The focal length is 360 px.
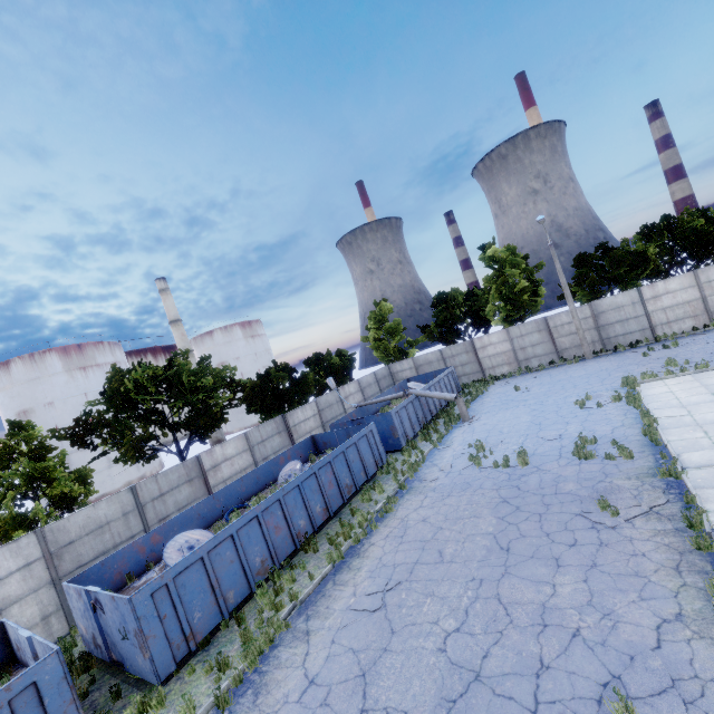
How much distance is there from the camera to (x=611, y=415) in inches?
574

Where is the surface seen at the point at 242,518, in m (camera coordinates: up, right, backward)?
(-4.89, -3.47, -10.82)

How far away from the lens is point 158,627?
27.5 ft

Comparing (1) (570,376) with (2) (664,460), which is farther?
(1) (570,376)

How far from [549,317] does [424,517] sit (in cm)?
2116

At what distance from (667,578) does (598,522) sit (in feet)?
6.68

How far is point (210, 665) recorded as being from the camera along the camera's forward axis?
823 centimetres

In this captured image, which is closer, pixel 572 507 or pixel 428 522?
pixel 572 507

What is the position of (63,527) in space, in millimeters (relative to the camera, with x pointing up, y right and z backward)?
(-6065, -10480, -12727)

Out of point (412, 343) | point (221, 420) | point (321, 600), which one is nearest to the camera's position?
point (321, 600)

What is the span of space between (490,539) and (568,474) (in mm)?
3802

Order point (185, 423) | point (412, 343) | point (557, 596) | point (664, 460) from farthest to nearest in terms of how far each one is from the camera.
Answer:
point (412, 343)
point (185, 423)
point (664, 460)
point (557, 596)

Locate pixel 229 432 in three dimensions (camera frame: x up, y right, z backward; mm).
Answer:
(-12531, -21256, -59406)

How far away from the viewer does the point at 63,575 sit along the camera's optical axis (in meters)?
12.4

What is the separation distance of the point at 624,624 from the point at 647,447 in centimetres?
715

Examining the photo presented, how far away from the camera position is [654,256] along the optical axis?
26.0 meters

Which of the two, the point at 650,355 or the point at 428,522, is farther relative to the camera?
the point at 650,355

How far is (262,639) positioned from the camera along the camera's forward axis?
830cm

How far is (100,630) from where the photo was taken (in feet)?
31.3

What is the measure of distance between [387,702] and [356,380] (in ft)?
79.3

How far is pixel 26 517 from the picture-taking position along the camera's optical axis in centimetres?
1507

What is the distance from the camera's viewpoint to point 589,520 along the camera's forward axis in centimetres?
888

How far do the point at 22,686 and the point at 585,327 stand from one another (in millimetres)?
30948
